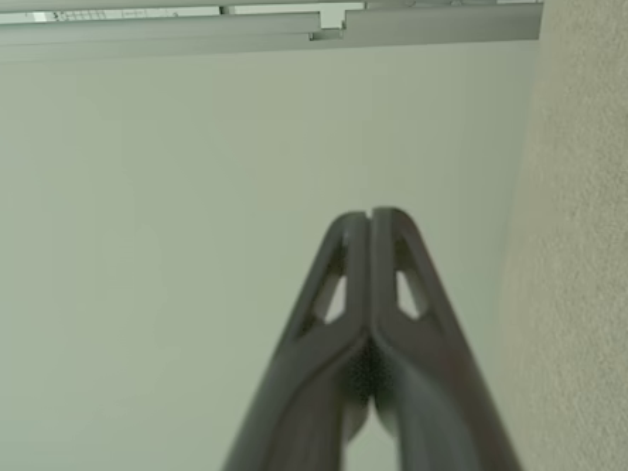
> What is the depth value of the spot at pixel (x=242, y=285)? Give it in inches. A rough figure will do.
roughly 36 inches
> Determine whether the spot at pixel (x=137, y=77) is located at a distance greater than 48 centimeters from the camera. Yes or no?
yes
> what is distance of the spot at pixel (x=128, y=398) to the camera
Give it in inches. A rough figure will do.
roughly 40 inches
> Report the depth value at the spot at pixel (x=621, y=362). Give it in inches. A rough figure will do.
roughly 11 inches
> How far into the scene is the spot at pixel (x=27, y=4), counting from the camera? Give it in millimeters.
roughly 687 millimeters
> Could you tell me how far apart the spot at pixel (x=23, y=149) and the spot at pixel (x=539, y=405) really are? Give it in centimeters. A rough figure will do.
roughly 61 centimeters
